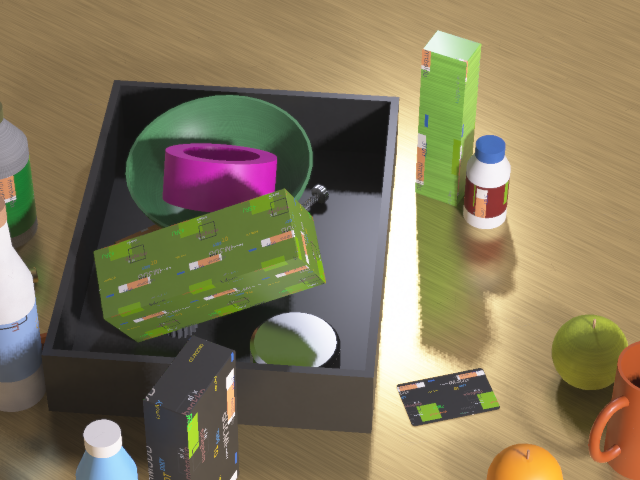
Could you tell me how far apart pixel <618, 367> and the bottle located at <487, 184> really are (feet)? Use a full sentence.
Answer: Measured point to point, pixel <618, 367> and the bottle located at <487, 184> are 1.0 feet apart.
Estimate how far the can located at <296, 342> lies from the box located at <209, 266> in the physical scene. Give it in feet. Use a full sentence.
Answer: The real-world distance between the box located at <209, 266> and the can located at <296, 342> is approximately 0.4 feet.
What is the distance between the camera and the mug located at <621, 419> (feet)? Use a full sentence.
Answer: Looking through the camera, the mug located at <621, 419> is about 5.6 feet away.
